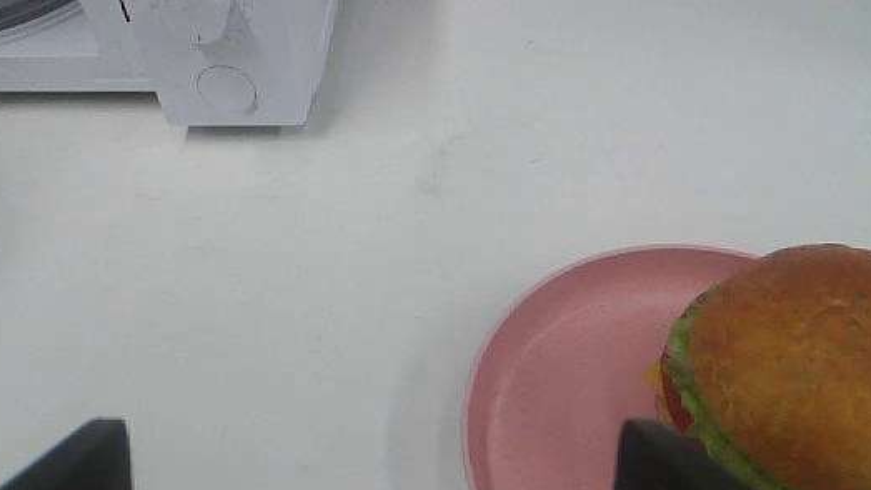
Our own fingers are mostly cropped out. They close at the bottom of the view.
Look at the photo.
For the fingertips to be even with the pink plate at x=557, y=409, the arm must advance 233 mm.
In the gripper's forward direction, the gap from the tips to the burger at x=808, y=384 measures 133 mm.
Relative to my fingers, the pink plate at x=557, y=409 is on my right.
